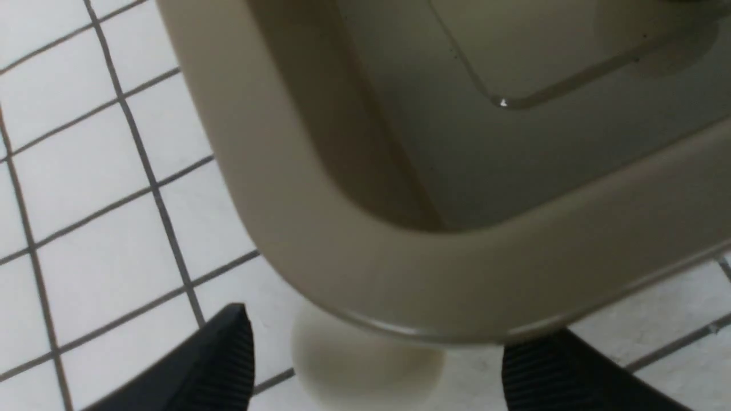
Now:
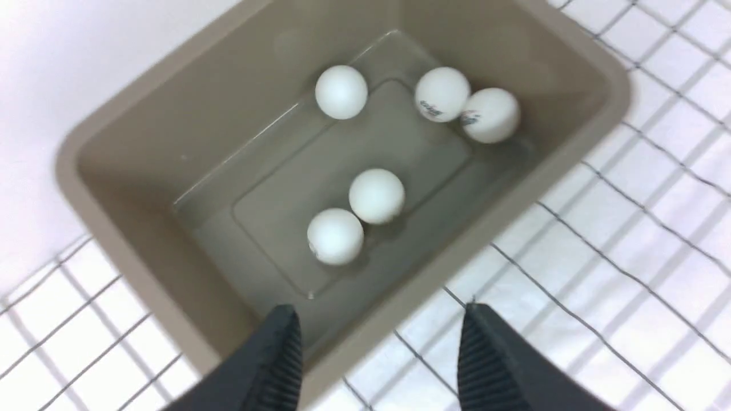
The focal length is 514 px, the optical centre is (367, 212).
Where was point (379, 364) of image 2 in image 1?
hidden
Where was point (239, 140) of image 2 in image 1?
out of view
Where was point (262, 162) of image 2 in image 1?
out of view
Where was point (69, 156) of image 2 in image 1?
out of view
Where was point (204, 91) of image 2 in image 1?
out of view
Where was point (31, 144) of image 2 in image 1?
out of view
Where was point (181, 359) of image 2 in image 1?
hidden
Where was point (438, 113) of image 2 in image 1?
out of view
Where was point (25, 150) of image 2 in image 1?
out of view
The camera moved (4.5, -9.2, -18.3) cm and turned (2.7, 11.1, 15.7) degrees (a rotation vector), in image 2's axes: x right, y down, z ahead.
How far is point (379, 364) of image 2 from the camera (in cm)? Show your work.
Match in image 1: hidden, so can't triangulate
Estimated depth ≈ 34.6 cm
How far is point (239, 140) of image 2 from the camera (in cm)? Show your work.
Match in image 1: out of view, so can't triangulate
Estimated depth ≈ 38.1 cm
